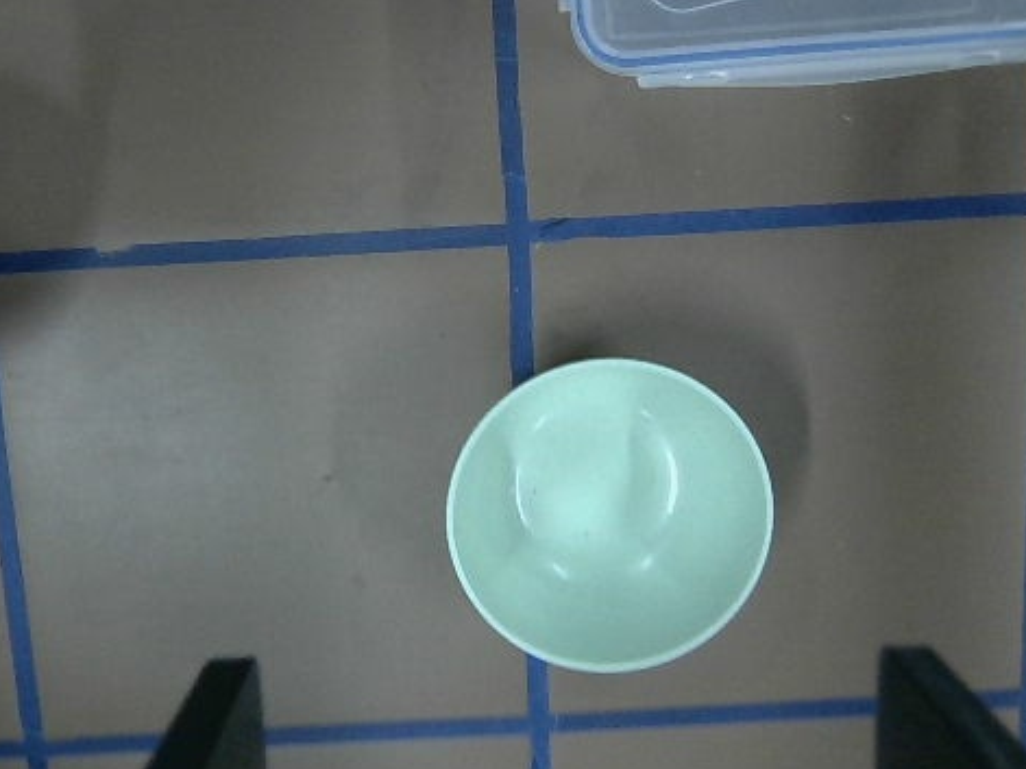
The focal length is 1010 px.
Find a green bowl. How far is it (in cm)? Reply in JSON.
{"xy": [611, 499], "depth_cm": 46.7}
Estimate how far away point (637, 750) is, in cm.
49.0
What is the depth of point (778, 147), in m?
0.448
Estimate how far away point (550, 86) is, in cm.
44.4
